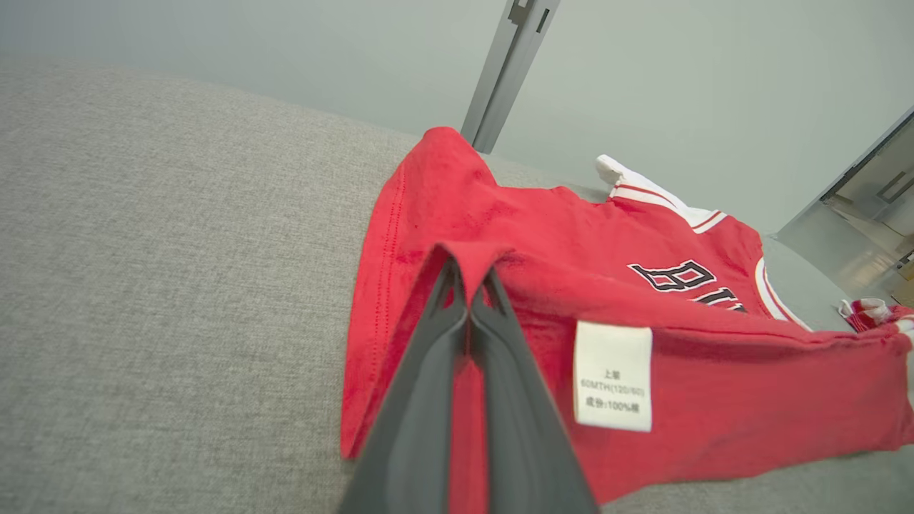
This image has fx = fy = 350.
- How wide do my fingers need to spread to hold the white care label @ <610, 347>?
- 2.7 cm
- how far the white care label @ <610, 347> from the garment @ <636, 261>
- 19.6 cm
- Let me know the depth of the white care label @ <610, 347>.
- 11.9 cm
